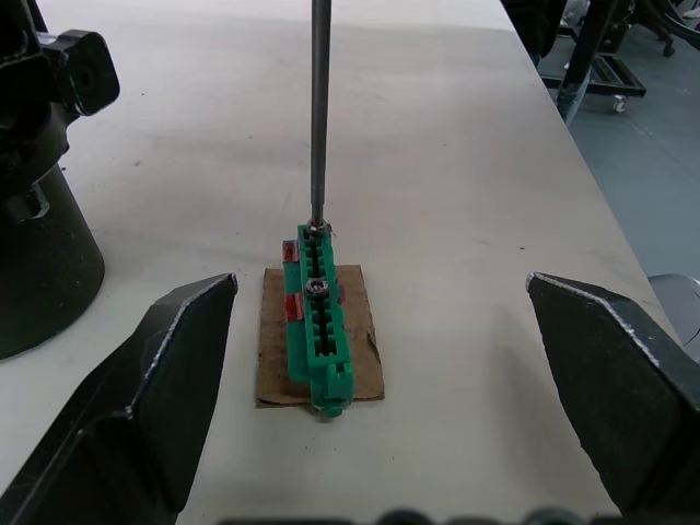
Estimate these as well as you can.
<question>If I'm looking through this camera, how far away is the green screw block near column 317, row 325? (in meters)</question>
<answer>Approximately 0.091m</answer>
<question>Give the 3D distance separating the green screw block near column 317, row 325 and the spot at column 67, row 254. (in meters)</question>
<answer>Approximately 0.062m</answer>
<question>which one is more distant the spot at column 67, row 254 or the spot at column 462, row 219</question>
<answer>The spot at column 462, row 219</answer>
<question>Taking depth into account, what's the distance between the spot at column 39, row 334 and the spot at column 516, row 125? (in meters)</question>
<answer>Approximately 0.187m</answer>
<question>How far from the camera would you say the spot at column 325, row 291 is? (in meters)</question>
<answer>Approximately 0.091m</answer>
